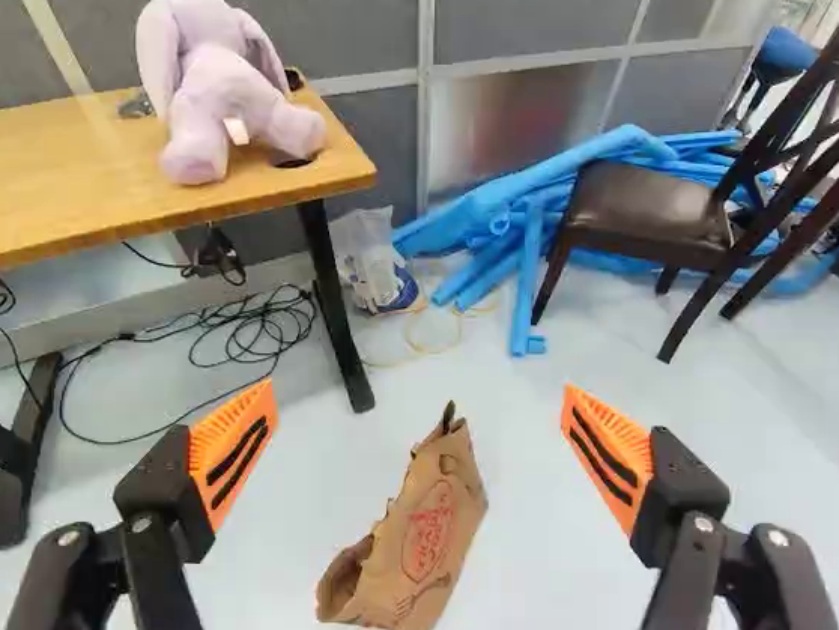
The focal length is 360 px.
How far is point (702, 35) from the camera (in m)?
1.43
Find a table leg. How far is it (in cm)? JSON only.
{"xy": [311, 214], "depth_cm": 73.8}
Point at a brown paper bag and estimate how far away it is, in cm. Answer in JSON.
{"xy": [393, 582], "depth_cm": 59.1}
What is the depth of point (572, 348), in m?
1.21
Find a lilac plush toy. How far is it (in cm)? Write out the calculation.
Position in the image: (209, 63)
Edge pixels: (150, 96), (279, 63)
Apparent size = sqrt((279 - 150)^2 + (96 - 63)^2) = 133 px
True size ≈ 20.1 cm
Distance from the camera = focal length * true size / apparent size = 360 * 20.1 / 133 = 54.4 cm
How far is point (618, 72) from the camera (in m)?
1.40
